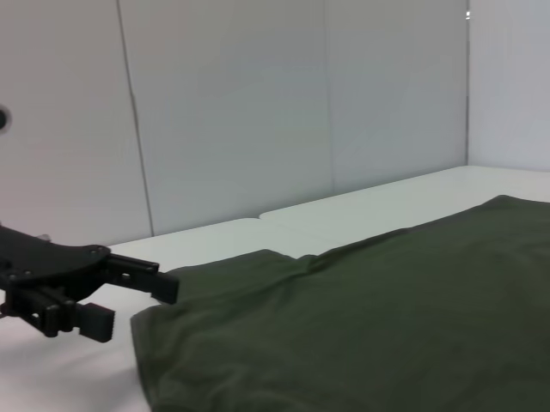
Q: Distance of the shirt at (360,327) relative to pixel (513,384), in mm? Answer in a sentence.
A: Pixel (513,384) and the shirt at (360,327) are 138 mm apart.
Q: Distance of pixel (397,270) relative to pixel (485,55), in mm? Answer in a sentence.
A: Pixel (485,55) and pixel (397,270) are 747 mm apart.
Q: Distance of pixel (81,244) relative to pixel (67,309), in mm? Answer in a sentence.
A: Pixel (67,309) and pixel (81,244) are 437 mm apart.
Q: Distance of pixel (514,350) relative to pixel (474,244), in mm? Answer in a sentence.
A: Pixel (474,244) and pixel (514,350) are 278 mm apart.
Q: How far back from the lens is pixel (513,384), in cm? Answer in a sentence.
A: From the lens, pixel (513,384) is about 36.5 cm away.
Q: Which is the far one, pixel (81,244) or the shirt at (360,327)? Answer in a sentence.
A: In this photo, of pixel (81,244) and the shirt at (360,327), the more distant one is pixel (81,244).
